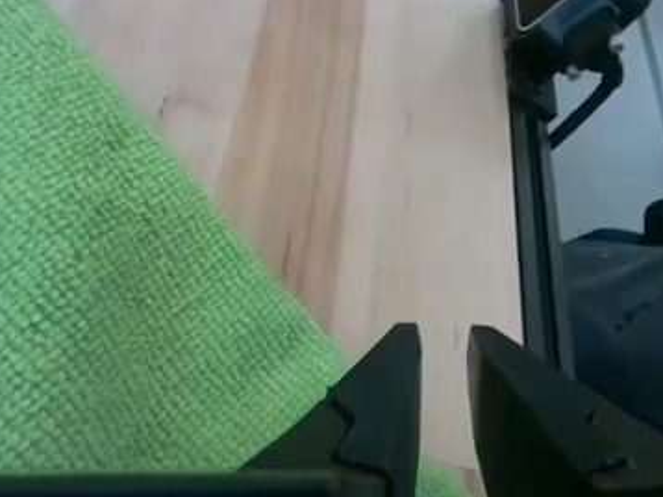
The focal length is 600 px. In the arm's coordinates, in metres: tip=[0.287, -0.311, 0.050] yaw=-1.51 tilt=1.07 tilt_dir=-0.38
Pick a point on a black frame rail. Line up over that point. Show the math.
Black frame rail: pixel (530, 147)
Where the gripper would land: (336, 398)
Offset right in the image: about 0.076 m
Offset up in the image: about 0.110 m
Image right, in the arm's axes = (cos(yaw), sin(yaw)) = (cos(-1.51), sin(-1.51)) = (0.061, -0.998)
Image up, in the arm's axes = (-sin(yaw), cos(yaw)) = (0.998, 0.061)
Move = offset right * image right + offset up * image up = 0.076 * (0.061, -0.998) + 0.110 * (0.998, 0.061) = (0.114, -0.069) m
New position = tip + move = (0.287, -0.311) + (0.114, -0.069) = (0.401, -0.380) m
Length of the move = sqrt(0.114^2 + (-0.069)^2) = 0.133 m
Lined up before the move (within 0.02 m)? 0.133 >= 0.02, so no
